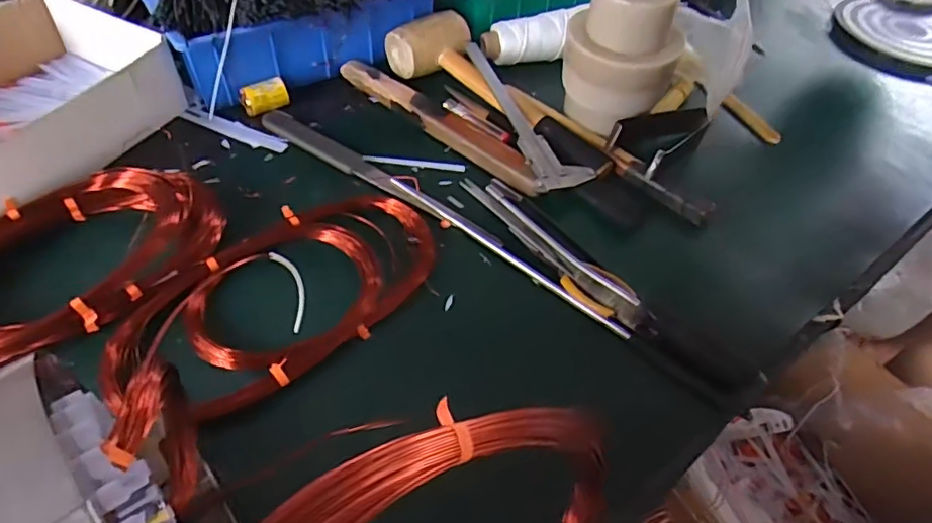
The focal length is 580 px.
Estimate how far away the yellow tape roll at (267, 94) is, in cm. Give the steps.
Opposite edges: (241, 104), (287, 89)
Physical size: about 5.1 cm
Size in the image = sqrt((287 - 241)^2 + (104 - 89)^2) = 48 px
Distance = focal length * physical size / size in the image = 580 * 5.1 / 48 = 61.6 cm
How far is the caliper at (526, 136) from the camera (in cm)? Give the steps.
Opposite edges: (466, 45), (592, 179)
Physical size: about 19.1 cm
Size in the image = sqrt((592 - 466)^2 + (179 - 45)^2) = 184 px
Distance = focal length * physical size / size in the image = 580 * 19.1 / 184 = 60.2 cm
